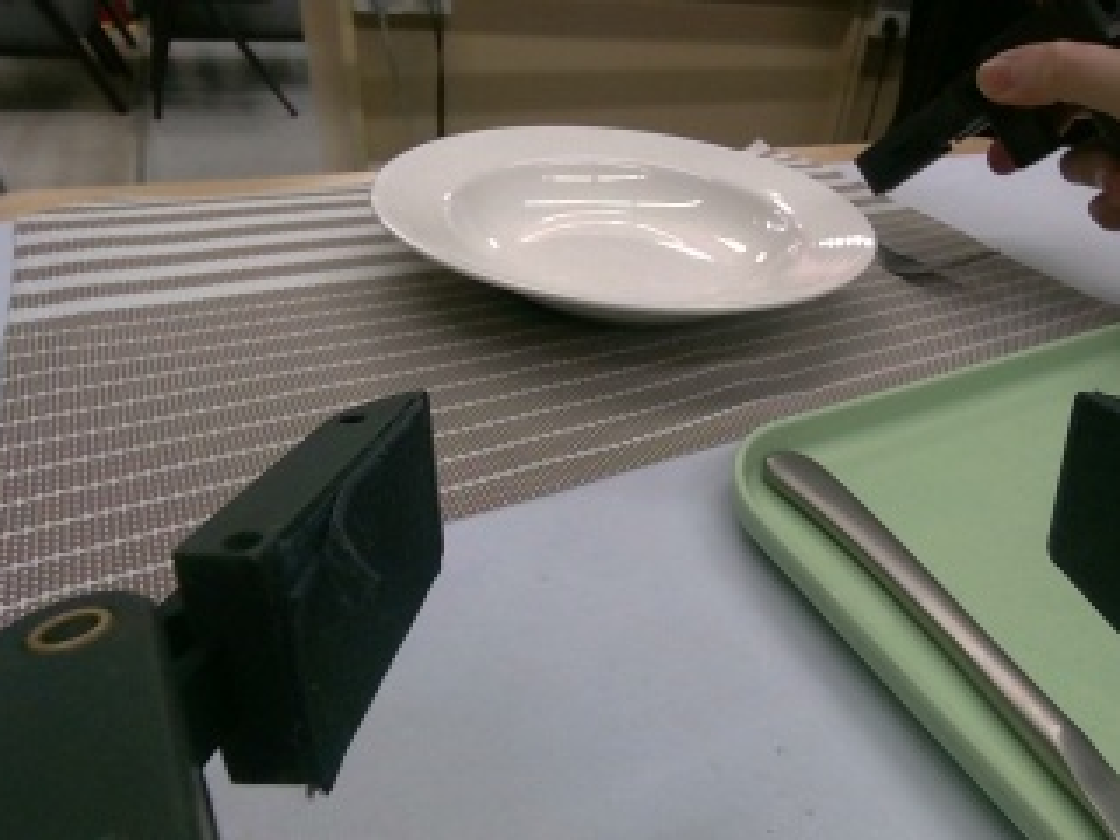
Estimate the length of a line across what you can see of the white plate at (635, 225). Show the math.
Actual size ≈ 19.7 cm
Edge pixels: (375, 208), (874, 243)
Apparent size = sqrt((874 - 375)^2 + (243 - 208)^2) = 500 px
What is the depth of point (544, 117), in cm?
159.0
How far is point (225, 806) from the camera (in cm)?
13.8
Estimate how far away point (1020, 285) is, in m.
0.388
